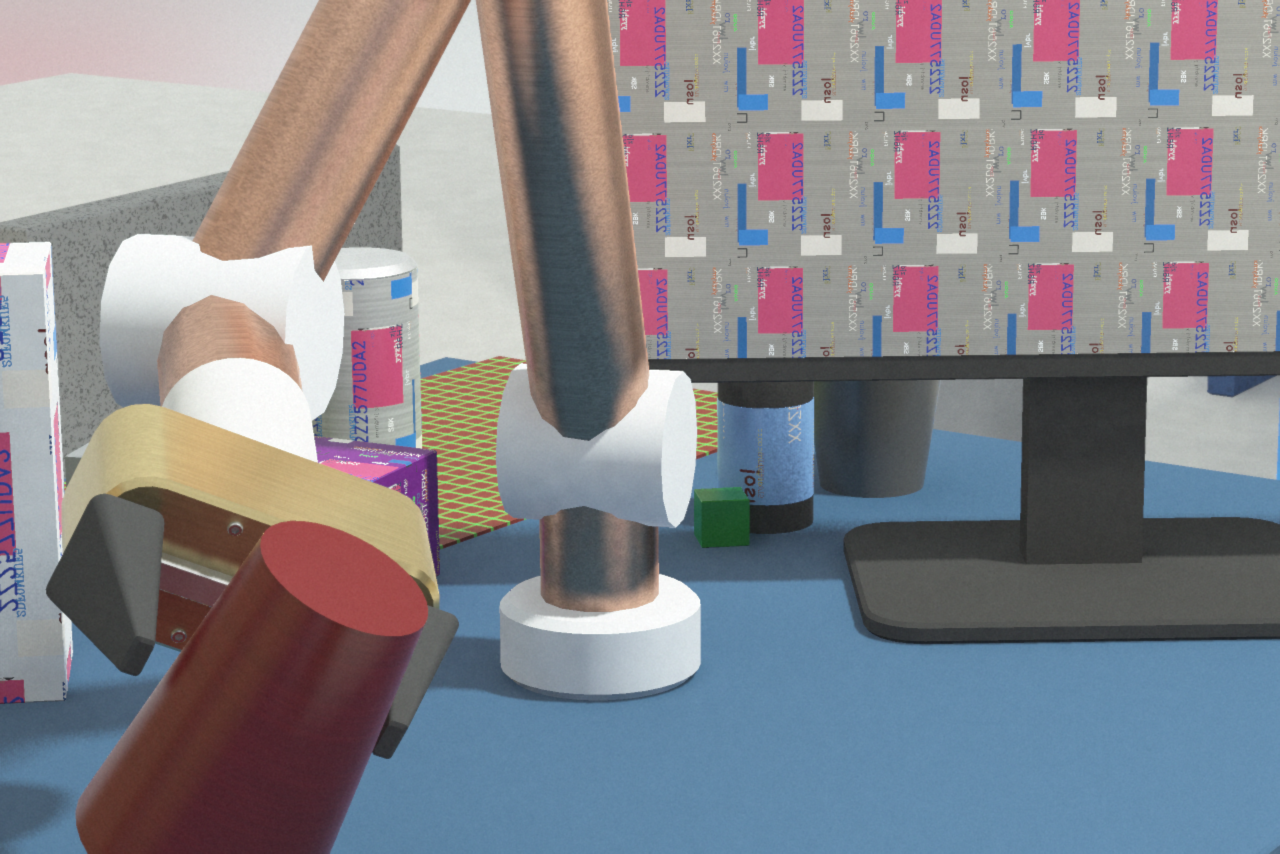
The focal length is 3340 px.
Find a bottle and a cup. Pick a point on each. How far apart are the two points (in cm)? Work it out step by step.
Bottle: at (768, 451), depth ≈ 166.3 cm
Cup: at (264, 706), depth ≈ 100.1 cm
Difference in the image plane ≈ 19.0 cm
Depth difference = 166.3 - 100.1 = 66.2 cm
Total distance = √(difference in the image plane² + depth difference²) = √(19.0² + 66.2²) = 68.9 cm
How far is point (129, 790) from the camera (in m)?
1.02
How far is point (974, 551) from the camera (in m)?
1.60
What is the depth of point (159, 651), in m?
1.50
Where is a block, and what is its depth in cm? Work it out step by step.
Pixel: (721, 517)
Opposite edges: (722, 488), (722, 546)
Apparent size = 546 - 488 = 58 px
Physical size ≈ 2.9 cm
Distance = focal length · physical size / apparent size = 3340 · 2.9 / 58 = 167.0 cm
